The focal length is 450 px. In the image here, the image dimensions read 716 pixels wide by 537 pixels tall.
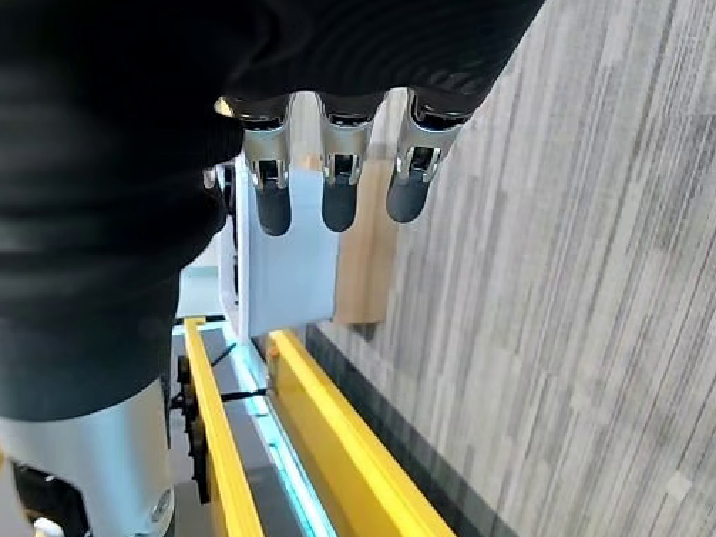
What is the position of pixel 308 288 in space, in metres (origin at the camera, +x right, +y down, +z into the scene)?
(-0.114, 0.046, 1.016)

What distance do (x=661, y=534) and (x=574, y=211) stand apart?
1.423 ft

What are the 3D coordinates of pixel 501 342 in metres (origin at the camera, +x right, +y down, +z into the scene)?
(0.249, 0.131, 0.803)

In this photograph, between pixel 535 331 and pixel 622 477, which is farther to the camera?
pixel 535 331

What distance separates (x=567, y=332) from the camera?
0.691 m

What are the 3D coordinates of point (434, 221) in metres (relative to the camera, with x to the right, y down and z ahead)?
(0.155, -0.095, 0.945)

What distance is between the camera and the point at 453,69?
8.3 centimetres

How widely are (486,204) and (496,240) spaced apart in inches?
2.57

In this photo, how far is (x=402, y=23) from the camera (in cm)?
7.0

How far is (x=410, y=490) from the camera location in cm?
84.5

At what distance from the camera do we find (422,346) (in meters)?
1.014

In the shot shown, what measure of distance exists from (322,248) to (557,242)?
485 mm

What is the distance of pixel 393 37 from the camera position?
7.3 cm

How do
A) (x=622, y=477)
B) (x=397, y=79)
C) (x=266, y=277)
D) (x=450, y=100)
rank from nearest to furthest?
1. (x=397, y=79)
2. (x=450, y=100)
3. (x=622, y=477)
4. (x=266, y=277)

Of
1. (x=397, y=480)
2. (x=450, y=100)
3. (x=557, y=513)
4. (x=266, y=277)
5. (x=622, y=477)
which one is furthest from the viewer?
(x=266, y=277)

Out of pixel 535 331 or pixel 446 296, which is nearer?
pixel 535 331

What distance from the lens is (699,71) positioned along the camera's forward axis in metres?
0.527

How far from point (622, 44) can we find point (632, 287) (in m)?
0.296

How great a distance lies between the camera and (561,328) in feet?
2.291

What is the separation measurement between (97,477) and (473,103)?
11.2 cm

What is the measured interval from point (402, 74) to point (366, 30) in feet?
0.044

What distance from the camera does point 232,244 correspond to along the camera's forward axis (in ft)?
3.453

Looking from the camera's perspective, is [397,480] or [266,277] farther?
[266,277]
